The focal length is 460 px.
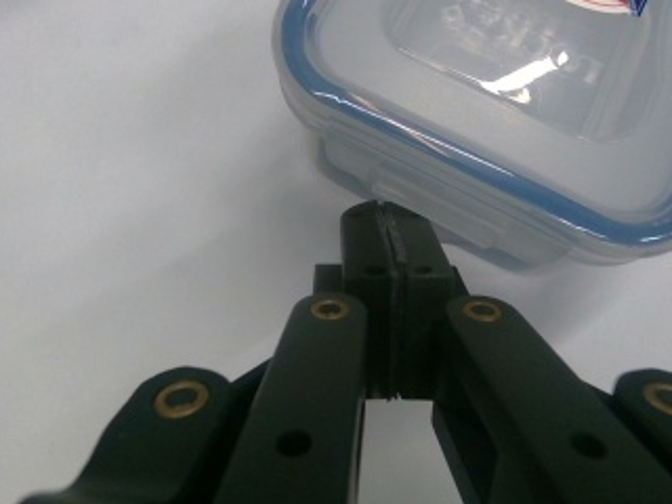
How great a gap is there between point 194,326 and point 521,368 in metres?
0.09

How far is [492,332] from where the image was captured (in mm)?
71

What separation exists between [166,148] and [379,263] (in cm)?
8.3

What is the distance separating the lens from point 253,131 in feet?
0.45

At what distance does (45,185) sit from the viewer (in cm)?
13.4

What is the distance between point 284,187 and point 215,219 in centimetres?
2.2

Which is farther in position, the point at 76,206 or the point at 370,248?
the point at 76,206

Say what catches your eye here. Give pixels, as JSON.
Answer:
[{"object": "lidded container", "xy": [534, 116]}]

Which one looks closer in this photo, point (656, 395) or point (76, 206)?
point (656, 395)

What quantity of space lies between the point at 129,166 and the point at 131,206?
0.01 m

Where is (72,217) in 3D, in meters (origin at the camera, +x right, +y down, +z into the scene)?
(-0.076, -0.010, 0.132)

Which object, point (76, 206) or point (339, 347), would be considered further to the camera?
point (76, 206)

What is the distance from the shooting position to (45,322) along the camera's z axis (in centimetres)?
12.6

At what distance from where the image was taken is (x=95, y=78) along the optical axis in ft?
0.46

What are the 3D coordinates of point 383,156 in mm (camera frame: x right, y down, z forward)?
(11, -23, 108)

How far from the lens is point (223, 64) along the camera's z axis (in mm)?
142

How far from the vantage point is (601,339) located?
0.13 metres

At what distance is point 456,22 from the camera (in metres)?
0.14
